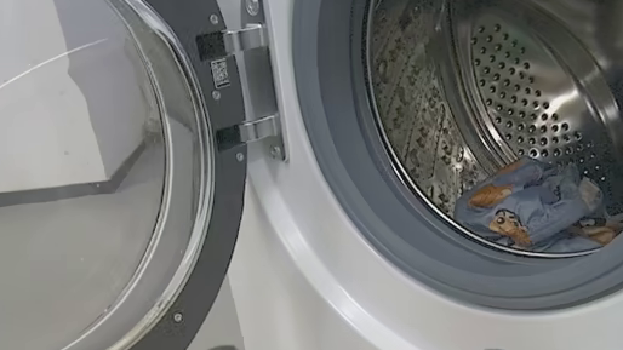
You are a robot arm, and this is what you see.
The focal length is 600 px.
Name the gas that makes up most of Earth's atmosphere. Nitrogen makes up most of Earth's atmosphere.
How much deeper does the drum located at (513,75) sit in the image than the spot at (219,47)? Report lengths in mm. Looks like 205 mm.
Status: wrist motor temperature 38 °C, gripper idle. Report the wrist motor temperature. The wrist motor temperature is 38 °C.
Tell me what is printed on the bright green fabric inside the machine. The fabric inside the machine isn't bright green; it is greyish blue with orange-brown patches.
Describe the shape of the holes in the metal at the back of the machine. The holes are small and round.
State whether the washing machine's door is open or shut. The washing machine's door is open.
